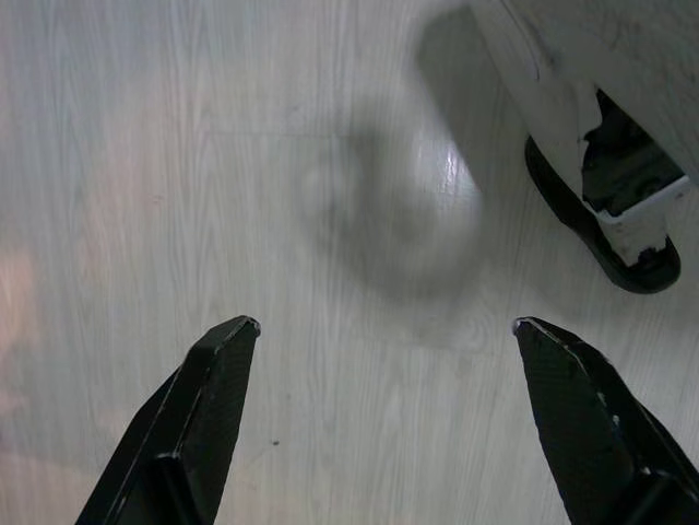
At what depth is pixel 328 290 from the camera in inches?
20.34

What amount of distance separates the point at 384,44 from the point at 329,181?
15.0 cm

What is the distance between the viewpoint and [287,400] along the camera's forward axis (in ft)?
1.818

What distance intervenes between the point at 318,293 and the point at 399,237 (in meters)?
0.115

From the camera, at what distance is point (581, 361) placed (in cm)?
8.3

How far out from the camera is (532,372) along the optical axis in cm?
10.7

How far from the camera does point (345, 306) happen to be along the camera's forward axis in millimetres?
516

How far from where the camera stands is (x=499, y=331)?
1.591ft

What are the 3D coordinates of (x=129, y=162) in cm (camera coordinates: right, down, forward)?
(-26.8, -12.1, 53.3)

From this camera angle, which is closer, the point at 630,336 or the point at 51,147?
the point at 630,336

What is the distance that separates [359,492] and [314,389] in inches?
5.85

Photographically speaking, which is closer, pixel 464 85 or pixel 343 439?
pixel 464 85

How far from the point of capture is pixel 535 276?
0.466 m

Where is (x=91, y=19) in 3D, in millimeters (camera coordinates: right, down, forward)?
(-299, -279, 507)

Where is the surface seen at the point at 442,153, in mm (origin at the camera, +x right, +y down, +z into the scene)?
(95, -114, 464)

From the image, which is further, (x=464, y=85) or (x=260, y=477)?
(x=260, y=477)

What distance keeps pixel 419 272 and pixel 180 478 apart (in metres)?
0.436

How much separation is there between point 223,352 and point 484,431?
491 millimetres

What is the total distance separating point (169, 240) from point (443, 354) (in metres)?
0.355

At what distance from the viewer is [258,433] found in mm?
577

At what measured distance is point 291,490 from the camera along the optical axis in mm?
581
